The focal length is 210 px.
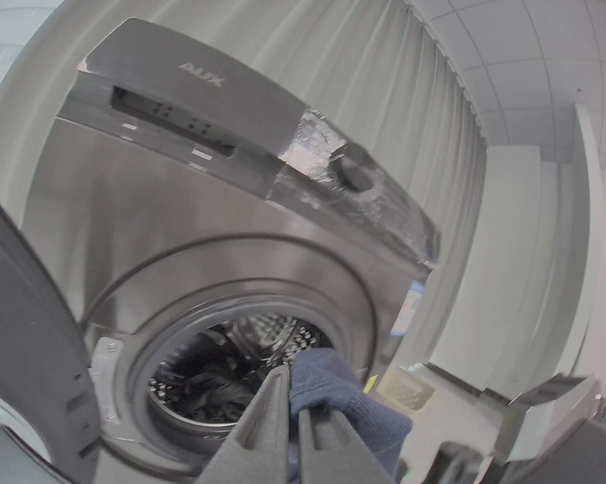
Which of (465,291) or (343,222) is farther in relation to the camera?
(465,291)

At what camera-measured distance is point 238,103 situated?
16.6cm

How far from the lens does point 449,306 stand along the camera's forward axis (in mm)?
1945

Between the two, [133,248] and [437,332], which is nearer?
[133,248]

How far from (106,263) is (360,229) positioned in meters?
0.27

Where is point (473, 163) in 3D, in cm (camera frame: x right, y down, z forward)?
(178.3, -84.4, 182.5)

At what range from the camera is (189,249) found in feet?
0.56

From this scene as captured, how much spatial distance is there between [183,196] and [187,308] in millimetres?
106

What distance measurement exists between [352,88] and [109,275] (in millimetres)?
1120

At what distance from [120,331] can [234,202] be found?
6.56 inches

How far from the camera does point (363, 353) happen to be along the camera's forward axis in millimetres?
333

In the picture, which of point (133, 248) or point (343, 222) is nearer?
point (133, 248)

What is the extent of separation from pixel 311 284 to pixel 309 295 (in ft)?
0.05

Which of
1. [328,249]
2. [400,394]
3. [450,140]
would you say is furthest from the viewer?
[450,140]

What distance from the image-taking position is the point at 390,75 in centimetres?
99.9

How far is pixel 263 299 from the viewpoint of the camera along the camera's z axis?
0.709 ft

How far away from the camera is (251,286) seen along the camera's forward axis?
21.3 centimetres

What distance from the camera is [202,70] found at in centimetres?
14.6

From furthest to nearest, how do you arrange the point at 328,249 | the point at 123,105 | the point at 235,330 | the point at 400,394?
the point at 400,394 > the point at 235,330 > the point at 328,249 > the point at 123,105

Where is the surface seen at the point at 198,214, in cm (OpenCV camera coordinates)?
(-8.9, -2.4, 16.9)

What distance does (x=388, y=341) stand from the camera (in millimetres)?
356

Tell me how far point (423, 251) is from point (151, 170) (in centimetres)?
39.9

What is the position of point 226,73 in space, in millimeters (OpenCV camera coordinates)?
(-67, -156, 159)
